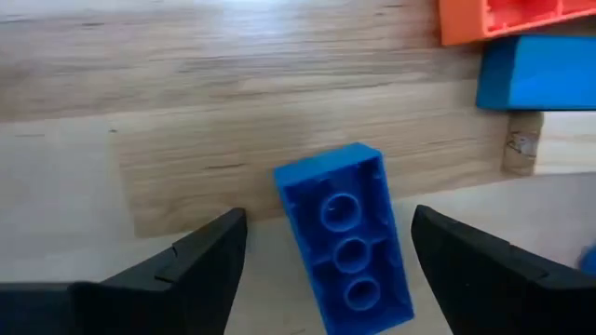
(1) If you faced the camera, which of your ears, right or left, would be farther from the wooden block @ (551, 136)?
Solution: Right
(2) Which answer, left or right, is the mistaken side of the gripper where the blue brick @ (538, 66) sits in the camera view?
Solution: Left
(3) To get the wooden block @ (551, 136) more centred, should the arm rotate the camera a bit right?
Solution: Yes
